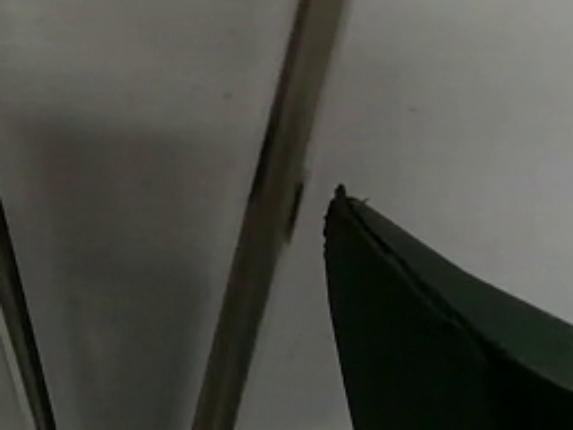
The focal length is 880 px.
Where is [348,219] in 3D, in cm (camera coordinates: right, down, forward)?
(0.9, 0.0, 13.9)

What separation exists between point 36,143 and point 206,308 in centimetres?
5.0

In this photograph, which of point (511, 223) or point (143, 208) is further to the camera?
point (511, 223)

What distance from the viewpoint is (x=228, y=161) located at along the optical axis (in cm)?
16.7

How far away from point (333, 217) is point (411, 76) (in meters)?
0.035

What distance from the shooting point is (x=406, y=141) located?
0.572ft

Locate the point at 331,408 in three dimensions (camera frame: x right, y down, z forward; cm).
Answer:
(0.9, 4.2, 20.1)

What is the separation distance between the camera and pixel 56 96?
0.503 feet

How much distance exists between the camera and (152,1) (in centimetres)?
15.0

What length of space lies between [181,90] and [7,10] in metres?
0.035

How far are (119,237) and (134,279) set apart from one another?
10mm

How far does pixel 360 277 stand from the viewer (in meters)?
0.133

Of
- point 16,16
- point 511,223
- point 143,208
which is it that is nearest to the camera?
point 16,16

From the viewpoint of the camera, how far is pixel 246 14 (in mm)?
155

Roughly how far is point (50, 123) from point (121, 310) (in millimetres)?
43

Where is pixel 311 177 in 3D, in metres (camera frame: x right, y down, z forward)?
(0.004, -0.008, 0.173)

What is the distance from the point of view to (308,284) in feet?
0.605

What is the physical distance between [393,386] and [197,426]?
0.289 feet

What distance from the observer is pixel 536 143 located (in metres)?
0.182

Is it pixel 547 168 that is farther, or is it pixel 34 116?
pixel 547 168

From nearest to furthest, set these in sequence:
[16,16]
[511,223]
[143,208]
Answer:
[16,16]
[143,208]
[511,223]

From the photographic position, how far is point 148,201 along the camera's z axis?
167 mm
